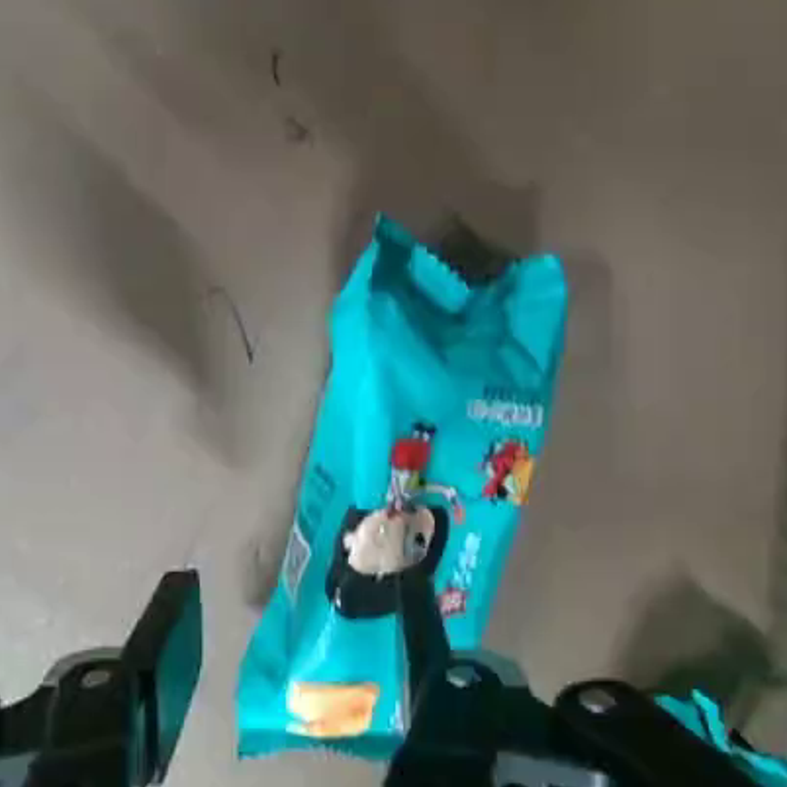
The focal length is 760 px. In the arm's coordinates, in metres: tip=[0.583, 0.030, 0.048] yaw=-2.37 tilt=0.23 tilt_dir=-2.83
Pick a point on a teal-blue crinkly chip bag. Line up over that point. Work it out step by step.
Teal-blue crinkly chip bag: at (412, 521)
Spot straight below the gripper: (286, 551)
Error right in the picture ~ 0.026 m
Error up in the picture ~ 0.012 m
Picture right, in the arm's axes = (cos(yaw), sin(yaw)) = (cos(-2.37), sin(-2.37)) = (-0.717, -0.697)
Picture up, in the arm's axes = (-sin(yaw), cos(yaw)) = (0.697, -0.717)
Move = error right * picture right + error up * picture up = 0.026 * (-0.717, -0.697) + 0.012 * (0.697, -0.717) = (-0.010, -0.027) m
Goal = tip + move = (0.583, 0.030) + (-0.010, -0.027) = (0.573, 0.003) m
Distance to move = sqrt((-0.010)**2 + (-0.027)**2) = 0.029 m
Lined up before moving (within 0.02 m)? 0.029 >= 0.02, so no
